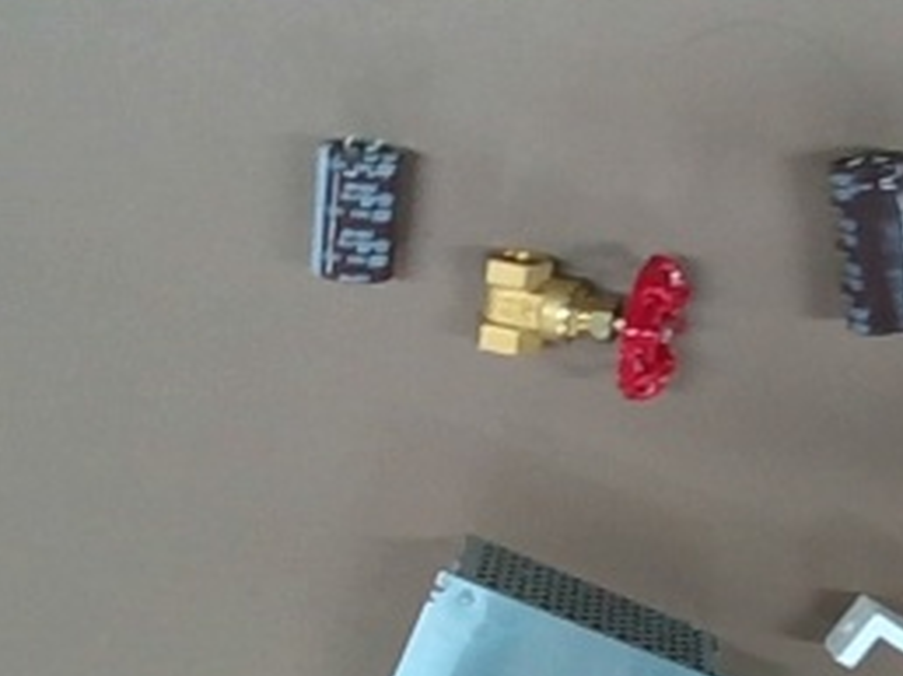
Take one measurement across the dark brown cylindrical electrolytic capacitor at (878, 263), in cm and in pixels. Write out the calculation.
Physical size ≈ 6.5 cm
Edge pixels: (869, 151), (885, 336)
Apparent size = √((885 - 869)² + (336 - 151)²) = 186 px
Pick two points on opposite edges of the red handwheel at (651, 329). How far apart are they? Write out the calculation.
Physical size ≈ 4.9 cm
Edge pixels: (641, 396), (663, 257)
Apparent size = √((663 - 641)² + (396 - 257)²) = 141 px
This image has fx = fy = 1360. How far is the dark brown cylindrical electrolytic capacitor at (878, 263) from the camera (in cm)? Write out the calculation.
Depth = focal length × physical size / apparent size = 1360 × 6.5 / 186 = 47.5 cm
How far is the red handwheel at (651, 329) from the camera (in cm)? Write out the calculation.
Depth = focal length × physical size / apparent size = 1360 × 4.9 / 141 = 47.3 cm
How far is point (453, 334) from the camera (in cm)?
51.1
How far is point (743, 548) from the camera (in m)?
0.540
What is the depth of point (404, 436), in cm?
52.4
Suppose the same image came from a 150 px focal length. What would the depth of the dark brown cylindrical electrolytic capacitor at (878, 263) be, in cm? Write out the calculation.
Depth = focal length × physical size / apparent size = 150 × 6.5 / 186 = 5.2 cm
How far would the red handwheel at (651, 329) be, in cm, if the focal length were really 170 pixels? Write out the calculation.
Depth = focal length × physical size / apparent size = 170 × 4.9 / 141 = 5.9 cm
